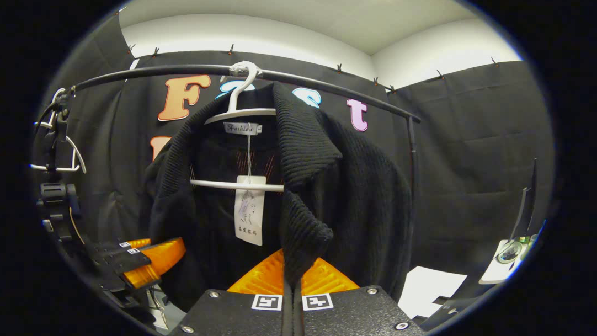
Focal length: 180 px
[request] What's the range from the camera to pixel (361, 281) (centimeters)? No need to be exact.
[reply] Pixel (361, 281) sits about 13 centimeters away.
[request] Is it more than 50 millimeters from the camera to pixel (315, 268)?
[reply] yes
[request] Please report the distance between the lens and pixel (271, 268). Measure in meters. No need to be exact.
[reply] It's 0.10 meters away.
